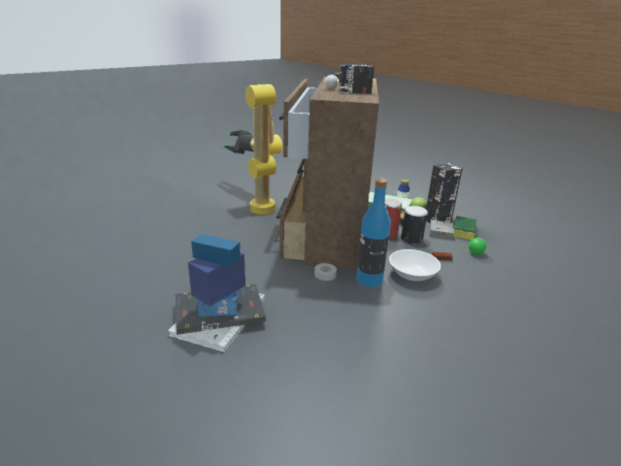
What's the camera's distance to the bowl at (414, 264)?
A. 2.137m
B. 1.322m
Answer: B
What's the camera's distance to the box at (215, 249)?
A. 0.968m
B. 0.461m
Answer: A
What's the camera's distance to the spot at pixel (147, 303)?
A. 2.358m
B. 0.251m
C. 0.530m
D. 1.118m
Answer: D
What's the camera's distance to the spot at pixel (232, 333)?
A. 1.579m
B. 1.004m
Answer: B
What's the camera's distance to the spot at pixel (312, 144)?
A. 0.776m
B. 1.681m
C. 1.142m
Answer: C
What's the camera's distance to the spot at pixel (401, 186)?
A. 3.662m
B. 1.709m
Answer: B
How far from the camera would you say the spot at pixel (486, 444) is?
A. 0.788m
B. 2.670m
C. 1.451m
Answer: A
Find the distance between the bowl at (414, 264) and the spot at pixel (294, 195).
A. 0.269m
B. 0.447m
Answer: B
